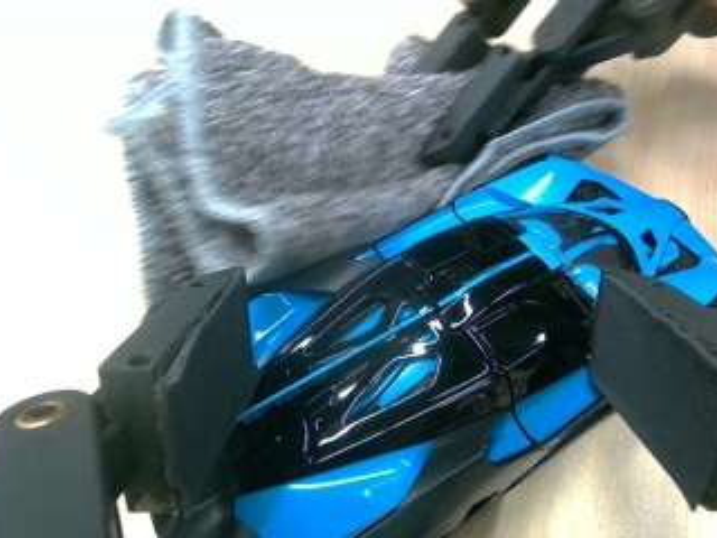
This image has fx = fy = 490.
Given the spot at (662, 119) and the spot at (617, 496), the farther one from the lens is the spot at (662, 119).
The picture puts the spot at (240, 258) at a depth of 10.8 centimeters.
The camera depth at the spot at (496, 52) is 13.0 centimeters.
The spot at (579, 303) sits 9.4 centimeters from the camera.
In this image, the depth of the spot at (108, 402) is roughly 6.2 centimeters.
The direct distance between the spot at (579, 303) and the spot at (662, 119) works out to 14.6 centimeters.
